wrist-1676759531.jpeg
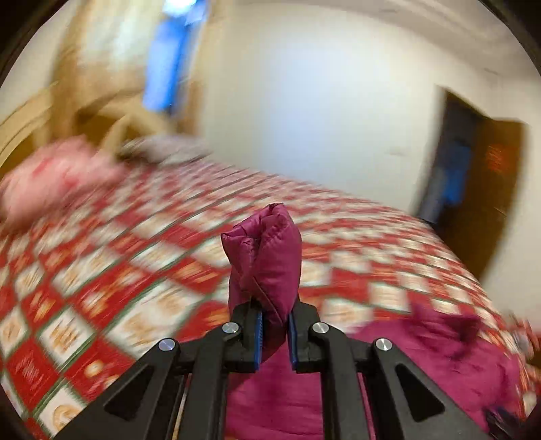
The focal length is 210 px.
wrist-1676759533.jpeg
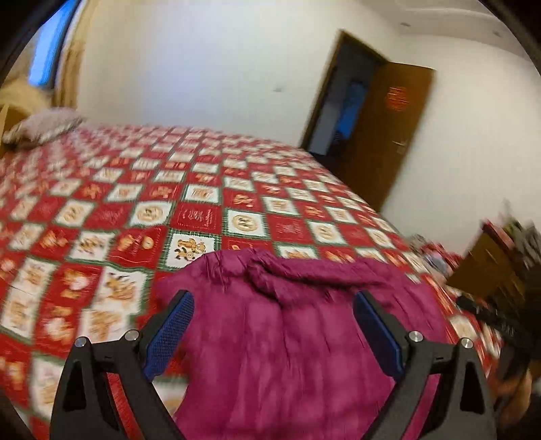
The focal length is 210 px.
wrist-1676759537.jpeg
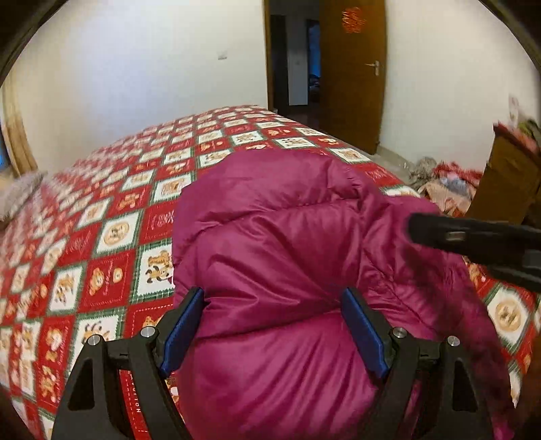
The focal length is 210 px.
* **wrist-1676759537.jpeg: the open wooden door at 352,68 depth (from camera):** 155.9 centimeters.
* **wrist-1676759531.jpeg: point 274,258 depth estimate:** 8.9 centimeters.
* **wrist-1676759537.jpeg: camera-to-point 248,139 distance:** 52.0 centimeters.
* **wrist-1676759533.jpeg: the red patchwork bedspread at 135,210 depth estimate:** 34.2 centimeters.
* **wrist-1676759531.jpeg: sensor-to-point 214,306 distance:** 31.2 centimeters.
